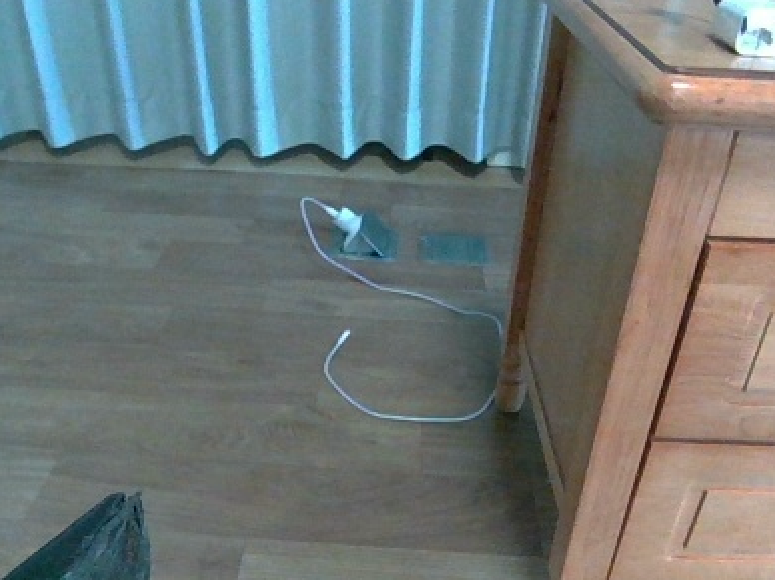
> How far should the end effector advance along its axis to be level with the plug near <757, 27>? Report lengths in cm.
~38 cm
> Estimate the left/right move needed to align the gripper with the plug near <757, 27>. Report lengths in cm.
19 cm right
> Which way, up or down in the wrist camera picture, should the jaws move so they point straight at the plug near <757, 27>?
up
